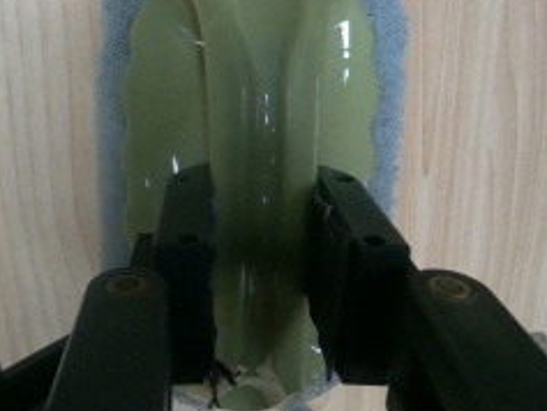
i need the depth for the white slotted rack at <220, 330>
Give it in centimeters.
White slotted rack not visible.
Please verify whether the lens is less than 4.9 cm from the scrubber at <252, 49>. Reply YES or NO.
NO.
How far from the camera would you say the surface at <266, 236> is in centimeters?
9.6
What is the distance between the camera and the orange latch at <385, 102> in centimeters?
Not visible.
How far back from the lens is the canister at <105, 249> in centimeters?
Not found.
